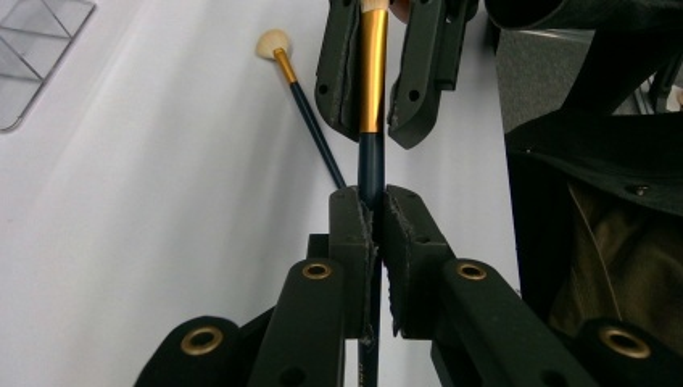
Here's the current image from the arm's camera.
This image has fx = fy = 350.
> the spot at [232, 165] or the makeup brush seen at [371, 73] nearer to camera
The makeup brush seen at [371, 73].
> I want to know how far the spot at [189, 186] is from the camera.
Around 0.217 m.
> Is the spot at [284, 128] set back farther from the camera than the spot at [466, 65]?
No.
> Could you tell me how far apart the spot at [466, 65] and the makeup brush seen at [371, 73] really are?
Around 0.215 m.
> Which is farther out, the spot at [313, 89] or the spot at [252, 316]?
The spot at [313, 89].
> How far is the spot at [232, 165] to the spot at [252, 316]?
Around 0.095 m.
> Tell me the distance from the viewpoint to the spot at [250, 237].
Around 0.206 m.
